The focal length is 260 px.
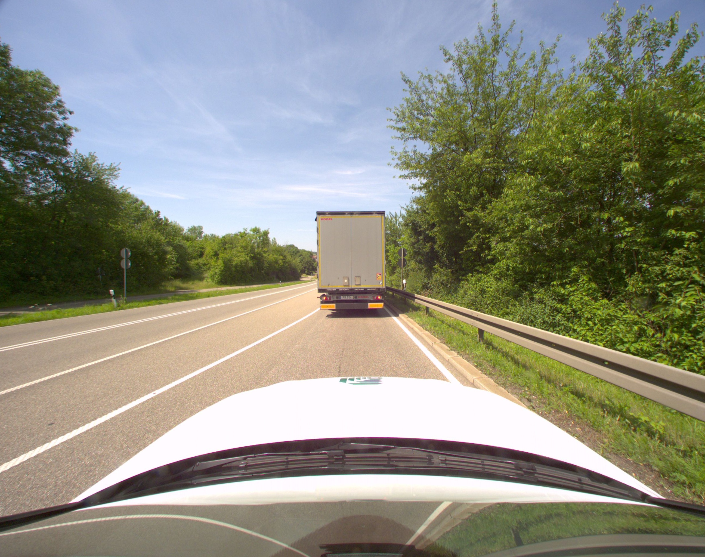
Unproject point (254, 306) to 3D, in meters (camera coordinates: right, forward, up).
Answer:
(-5.43, 13.86, -1.56)

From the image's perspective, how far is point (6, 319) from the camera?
10.3m

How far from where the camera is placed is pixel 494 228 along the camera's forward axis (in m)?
7.42

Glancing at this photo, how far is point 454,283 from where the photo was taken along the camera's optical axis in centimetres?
1490

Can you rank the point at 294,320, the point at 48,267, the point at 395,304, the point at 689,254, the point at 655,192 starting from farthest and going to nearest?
the point at 48,267
the point at 395,304
the point at 294,320
the point at 655,192
the point at 689,254

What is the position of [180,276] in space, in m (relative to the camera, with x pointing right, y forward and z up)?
(-30.91, 45.99, 0.13)

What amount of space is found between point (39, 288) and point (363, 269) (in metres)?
22.1

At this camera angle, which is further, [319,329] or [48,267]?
[48,267]

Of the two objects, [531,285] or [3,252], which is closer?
[531,285]

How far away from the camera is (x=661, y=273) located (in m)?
4.54

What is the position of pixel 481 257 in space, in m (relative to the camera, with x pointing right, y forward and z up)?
(5.61, 11.89, 0.84)

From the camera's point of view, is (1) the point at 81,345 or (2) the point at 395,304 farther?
(2) the point at 395,304

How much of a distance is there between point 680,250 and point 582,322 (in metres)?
1.92

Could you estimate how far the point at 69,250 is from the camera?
21.1 meters

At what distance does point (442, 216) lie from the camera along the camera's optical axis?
42.5 feet

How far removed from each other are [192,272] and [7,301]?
3727cm

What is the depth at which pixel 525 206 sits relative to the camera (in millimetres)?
7292

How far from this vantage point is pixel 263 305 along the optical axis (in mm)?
14715

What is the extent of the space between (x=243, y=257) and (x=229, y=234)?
27.0 metres

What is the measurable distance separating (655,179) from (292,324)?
9217 millimetres

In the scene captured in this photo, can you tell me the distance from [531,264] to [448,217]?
560cm

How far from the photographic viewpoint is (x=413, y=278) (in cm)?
2097

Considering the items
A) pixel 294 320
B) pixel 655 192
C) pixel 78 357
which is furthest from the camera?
pixel 294 320
